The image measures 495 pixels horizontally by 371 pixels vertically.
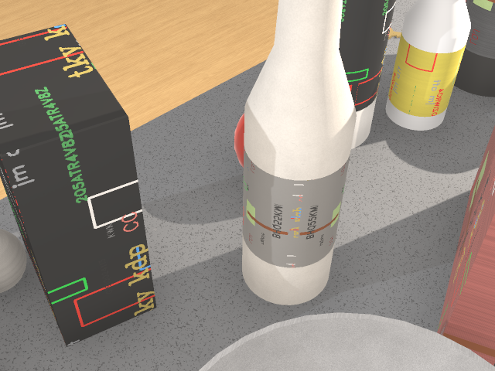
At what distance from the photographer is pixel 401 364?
1.117 ft

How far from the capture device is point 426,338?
32.8 centimetres

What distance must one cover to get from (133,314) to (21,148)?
0.523ft

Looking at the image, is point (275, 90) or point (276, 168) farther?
point (276, 168)

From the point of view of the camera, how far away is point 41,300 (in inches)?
16.61

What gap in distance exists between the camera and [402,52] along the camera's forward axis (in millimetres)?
515

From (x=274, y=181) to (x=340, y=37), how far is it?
155mm

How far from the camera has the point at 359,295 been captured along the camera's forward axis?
16.87 inches

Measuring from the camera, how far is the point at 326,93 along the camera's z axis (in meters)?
0.32

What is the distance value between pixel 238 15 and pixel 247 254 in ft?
6.13

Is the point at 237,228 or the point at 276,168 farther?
the point at 237,228

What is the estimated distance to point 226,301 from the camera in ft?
1.39

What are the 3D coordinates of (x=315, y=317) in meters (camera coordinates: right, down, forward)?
(0.035, 0.068, 0.332)

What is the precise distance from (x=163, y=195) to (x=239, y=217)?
62 millimetres

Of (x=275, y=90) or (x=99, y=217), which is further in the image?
(x=99, y=217)

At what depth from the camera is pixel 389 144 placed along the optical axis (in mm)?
536

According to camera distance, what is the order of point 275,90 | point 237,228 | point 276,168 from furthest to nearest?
point 237,228 → point 276,168 → point 275,90

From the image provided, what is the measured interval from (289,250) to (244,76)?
10.33 inches

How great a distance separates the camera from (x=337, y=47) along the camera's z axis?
310 mm

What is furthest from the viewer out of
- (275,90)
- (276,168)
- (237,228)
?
(237,228)

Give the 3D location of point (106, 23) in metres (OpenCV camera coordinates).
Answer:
(-0.465, -0.534, 2.122)

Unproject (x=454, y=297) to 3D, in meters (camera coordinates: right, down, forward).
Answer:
(0.116, 0.063, 0.362)

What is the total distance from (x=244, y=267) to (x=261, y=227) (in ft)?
0.19
